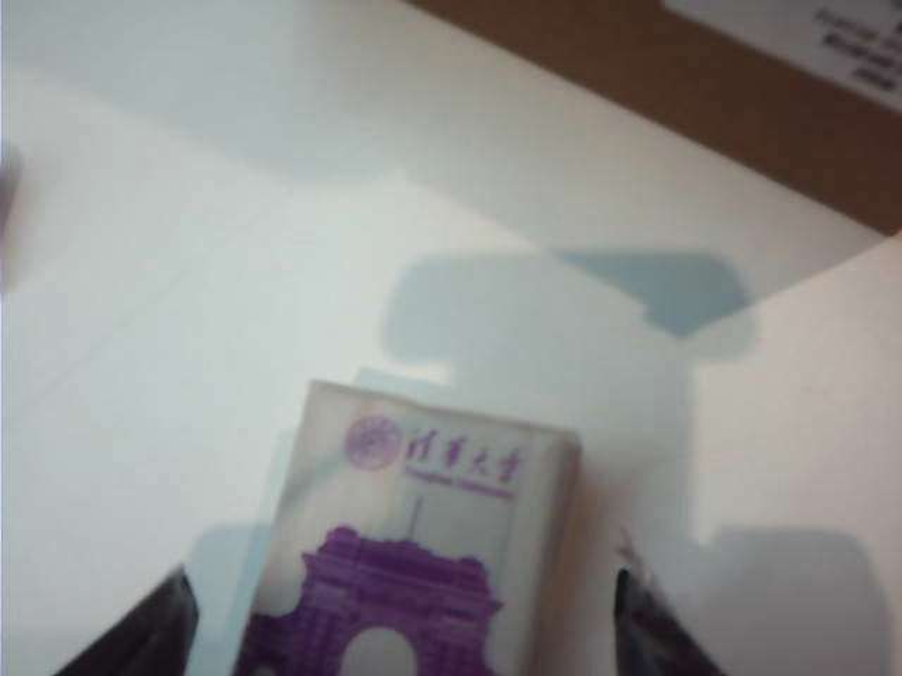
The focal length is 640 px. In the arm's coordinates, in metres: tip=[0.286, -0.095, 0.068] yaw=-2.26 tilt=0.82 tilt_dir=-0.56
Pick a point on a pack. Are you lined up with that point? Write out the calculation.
Pack: at (423, 551)
Where the gripper would land if lowered vertically: (416, 590)
Error right in the image ≈ 0.000 m
Error up in the image ≈ 0.006 m
Image right, in the arm's axes = (cos(yaw), sin(yaw)) = (cos(-2.26), sin(-2.26)) = (-0.636, -0.772)
Image up, in the arm's axes = (-sin(yaw), cos(yaw)) = (0.772, -0.636)
Move = error right × image right + error up × image up = 0.000 × (-0.636, -0.772) + 0.006 × (0.772, -0.636) = (0.005, -0.004) m
New position = tip + move = (0.286, -0.095) + (0.005, -0.004) = (0.291, -0.099) m
Distance to move = √(0.005² + (-0.004)²) = 0.006 m
Lined up (within 0.02 m)? 0.006 < 0.02, so yes
